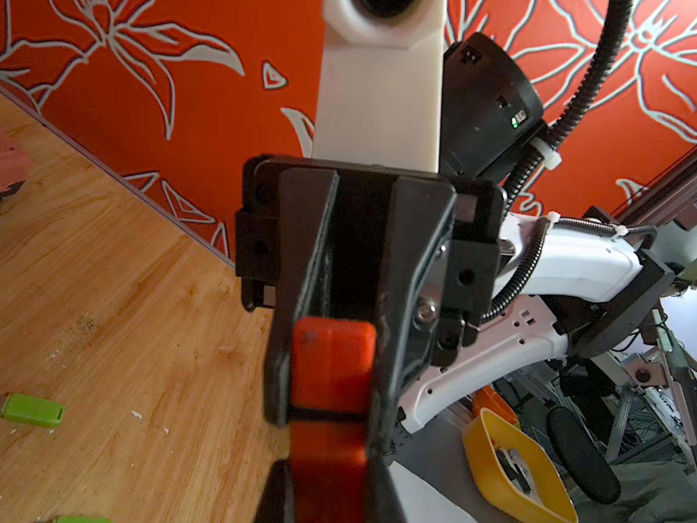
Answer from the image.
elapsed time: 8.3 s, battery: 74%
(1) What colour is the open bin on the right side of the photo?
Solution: The bin is yellow.
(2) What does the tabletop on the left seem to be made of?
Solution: It seems to be made of wood.
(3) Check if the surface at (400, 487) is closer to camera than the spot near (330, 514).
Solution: no
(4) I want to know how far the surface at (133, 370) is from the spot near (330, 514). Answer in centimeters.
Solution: ~42.2cm
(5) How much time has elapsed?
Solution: The elapsed time is 8.3 seconds.
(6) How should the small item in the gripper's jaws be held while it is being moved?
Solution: Firmly, but without crushing it.
